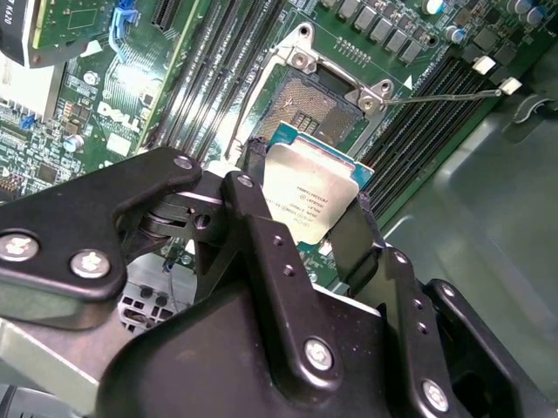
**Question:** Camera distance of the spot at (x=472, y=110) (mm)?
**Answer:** 202mm

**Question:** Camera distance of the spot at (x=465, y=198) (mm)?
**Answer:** 198mm

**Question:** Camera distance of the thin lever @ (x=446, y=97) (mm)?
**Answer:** 196mm

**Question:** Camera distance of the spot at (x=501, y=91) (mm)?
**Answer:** 192mm

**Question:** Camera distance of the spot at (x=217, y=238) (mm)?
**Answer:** 111mm

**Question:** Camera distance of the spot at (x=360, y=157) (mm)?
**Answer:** 221mm

